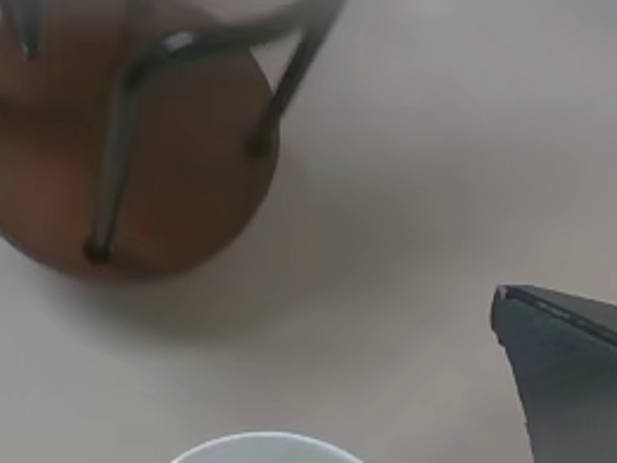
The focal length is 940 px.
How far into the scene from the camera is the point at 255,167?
12.24 inches

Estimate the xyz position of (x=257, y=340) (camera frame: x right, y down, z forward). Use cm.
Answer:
(-1.7, 3.5, 30.3)

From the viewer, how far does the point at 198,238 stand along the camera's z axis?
293mm

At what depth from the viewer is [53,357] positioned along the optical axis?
0.288m

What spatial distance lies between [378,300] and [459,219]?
0.044 m

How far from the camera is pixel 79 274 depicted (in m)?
0.282

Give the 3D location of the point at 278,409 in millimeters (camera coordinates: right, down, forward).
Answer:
(-10, 56, 295)

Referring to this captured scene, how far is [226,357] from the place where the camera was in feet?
0.980

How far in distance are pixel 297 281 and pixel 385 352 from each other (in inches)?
1.43

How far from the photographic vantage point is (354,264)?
0.322m

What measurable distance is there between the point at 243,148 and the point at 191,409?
3.42 inches

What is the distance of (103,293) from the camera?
29.9 centimetres

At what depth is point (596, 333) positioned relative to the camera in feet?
0.287

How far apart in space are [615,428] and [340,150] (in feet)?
0.855

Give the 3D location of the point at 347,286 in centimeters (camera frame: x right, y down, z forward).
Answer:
(1.2, 1.8, 31.8)

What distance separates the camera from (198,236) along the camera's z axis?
29.4 cm

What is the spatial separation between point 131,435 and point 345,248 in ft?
0.315
